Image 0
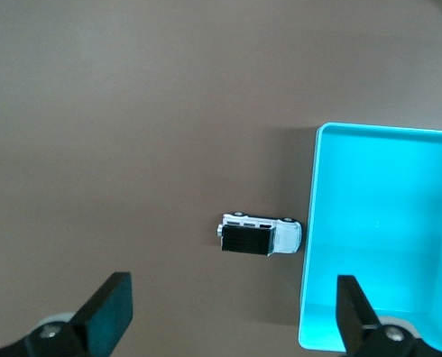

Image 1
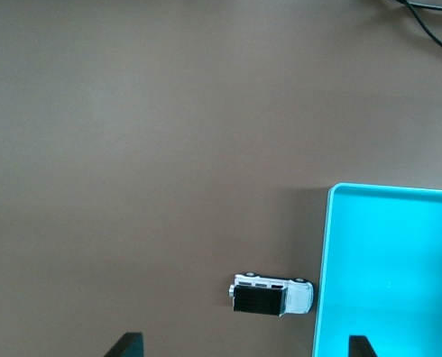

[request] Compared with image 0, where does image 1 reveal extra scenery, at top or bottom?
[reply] Top
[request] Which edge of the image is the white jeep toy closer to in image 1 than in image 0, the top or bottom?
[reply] Bottom
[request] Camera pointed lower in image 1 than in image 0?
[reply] No
